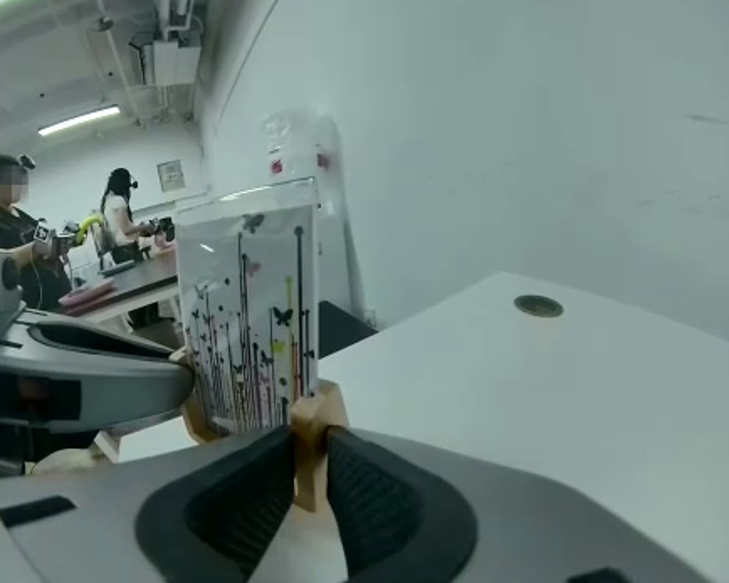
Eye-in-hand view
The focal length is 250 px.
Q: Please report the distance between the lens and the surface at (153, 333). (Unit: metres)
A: 1.613 m
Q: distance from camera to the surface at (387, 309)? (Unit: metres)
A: 1.136 m
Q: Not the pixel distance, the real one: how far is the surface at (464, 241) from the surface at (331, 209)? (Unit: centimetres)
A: 63.8 cm
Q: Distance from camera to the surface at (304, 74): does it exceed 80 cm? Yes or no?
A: Yes
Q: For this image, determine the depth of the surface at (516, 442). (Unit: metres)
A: 0.163 m
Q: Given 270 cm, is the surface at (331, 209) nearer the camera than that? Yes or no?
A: Yes
